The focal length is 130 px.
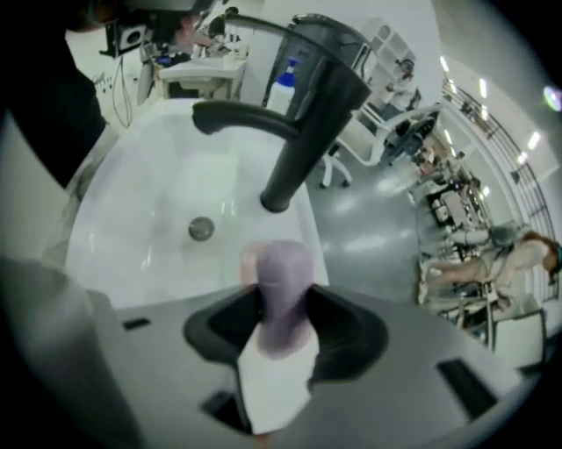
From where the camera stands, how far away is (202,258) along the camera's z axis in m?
0.237

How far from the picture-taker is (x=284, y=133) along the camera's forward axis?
0.333 feet

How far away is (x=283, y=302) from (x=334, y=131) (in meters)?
0.139

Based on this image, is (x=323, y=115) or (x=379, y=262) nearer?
(x=323, y=115)

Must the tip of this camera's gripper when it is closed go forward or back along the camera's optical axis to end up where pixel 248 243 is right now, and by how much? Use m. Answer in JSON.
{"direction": "forward", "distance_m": 0.067}

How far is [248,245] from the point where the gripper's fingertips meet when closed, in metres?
0.081

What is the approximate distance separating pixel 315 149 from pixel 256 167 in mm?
157

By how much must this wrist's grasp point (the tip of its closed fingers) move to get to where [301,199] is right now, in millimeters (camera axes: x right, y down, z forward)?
(37, -91, 125)

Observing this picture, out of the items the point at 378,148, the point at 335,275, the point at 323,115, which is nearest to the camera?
the point at 323,115

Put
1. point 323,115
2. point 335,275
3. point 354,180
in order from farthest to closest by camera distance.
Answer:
point 354,180 → point 335,275 → point 323,115

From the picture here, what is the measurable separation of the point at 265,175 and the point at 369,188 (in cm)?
148.9

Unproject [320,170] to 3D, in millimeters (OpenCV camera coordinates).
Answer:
(326, -454, 1130)

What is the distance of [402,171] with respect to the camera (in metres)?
2.258

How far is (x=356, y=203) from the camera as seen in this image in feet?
3.642

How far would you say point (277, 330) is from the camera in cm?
8.5

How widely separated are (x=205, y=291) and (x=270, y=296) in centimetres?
20.9

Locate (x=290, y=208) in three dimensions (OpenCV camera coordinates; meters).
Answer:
(0.009, -0.020, 0.217)

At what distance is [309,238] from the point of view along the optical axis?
0.672ft

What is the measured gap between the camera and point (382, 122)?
72.6 centimetres

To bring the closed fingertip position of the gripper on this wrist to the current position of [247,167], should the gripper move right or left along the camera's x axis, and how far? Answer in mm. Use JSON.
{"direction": "left", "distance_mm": 65}

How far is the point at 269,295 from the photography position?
84 millimetres

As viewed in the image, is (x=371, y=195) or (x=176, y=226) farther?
(x=371, y=195)

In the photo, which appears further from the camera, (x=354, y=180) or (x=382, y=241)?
(x=354, y=180)

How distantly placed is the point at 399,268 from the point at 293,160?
1.481 metres

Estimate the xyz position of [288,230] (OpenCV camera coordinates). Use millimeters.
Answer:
(5, 15, 199)

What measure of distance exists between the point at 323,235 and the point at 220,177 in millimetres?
727

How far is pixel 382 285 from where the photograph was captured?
84.3 cm
